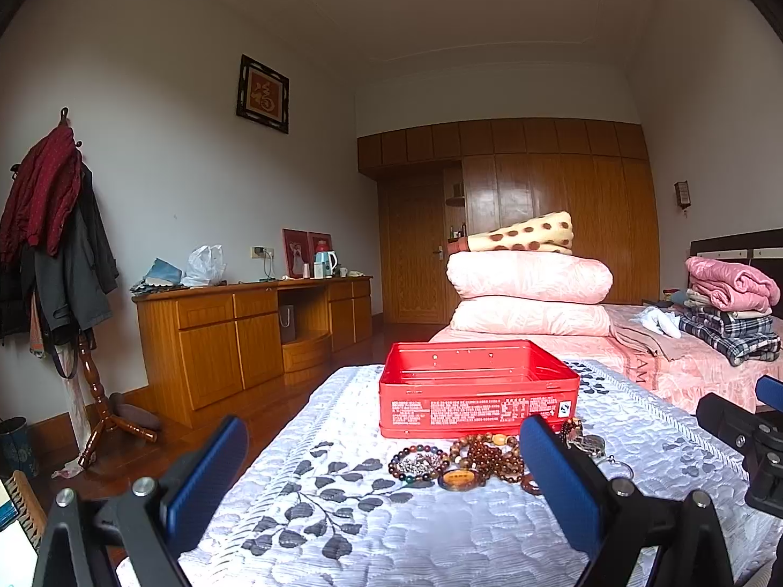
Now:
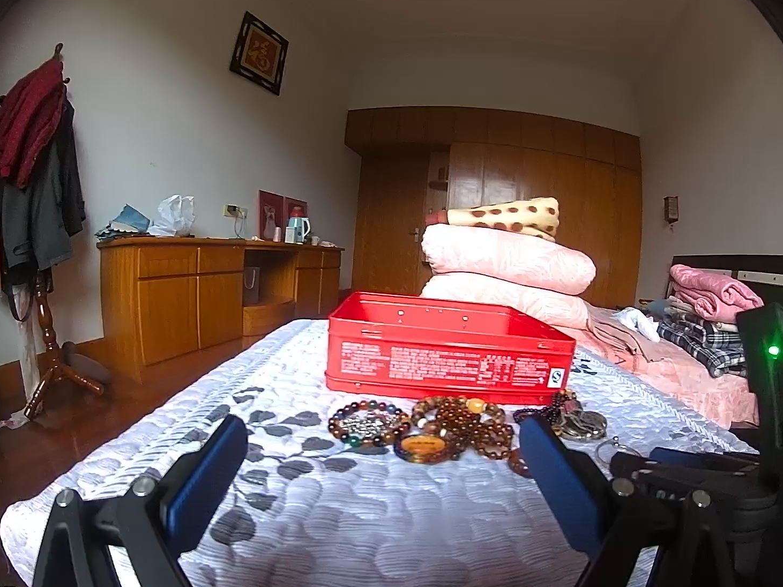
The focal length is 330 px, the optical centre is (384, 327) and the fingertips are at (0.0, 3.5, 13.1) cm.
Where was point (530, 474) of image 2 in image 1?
[537, 492]
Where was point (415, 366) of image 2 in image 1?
[450, 414]
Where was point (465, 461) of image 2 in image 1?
[489, 486]
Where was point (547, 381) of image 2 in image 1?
[557, 412]
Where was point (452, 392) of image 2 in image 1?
[480, 431]
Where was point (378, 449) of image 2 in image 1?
[427, 483]
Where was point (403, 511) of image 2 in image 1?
[447, 525]
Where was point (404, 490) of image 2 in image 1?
[447, 512]
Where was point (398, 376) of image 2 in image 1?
[437, 423]
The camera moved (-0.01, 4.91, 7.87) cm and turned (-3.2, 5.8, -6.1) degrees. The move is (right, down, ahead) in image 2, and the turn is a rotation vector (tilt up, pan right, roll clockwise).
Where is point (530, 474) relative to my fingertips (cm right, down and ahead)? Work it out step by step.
Match in image 1: (537, 492)
Lens distortion: too large to triangulate
Depth ≈ 18.1 cm
Right of the camera ≈ 9.3 cm
Down from the camera ≈ 9.4 cm
From the fingertips = (right, down, depth) − fingertips = (9.3, 9.4, 18.1) − (0.0, 3.5, 13.1) = (9.3, 5.9, 5.0) cm
Between the fingers? no
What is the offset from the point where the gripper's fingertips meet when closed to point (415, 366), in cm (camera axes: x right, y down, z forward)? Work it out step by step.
Match in image 1: (450, 414)
Lens distortion: too large to triangulate
Depth ≈ 29.1 cm
Right of the camera = (x − centre x) × depth / focal length = (415 − 384) × 29.1 / 330 = 2.7 cm
Down from the camera = (y − centre y) × depth / focal length = (366 − 327) × 29.1 / 330 = 3.4 cm
From the fingertips = (right, down, depth) − fingertips = (2.7, 3.4, 29.1) − (0.0, 3.5, 13.1) = (2.7, -0.1, 16.0) cm
Between the fingers? no
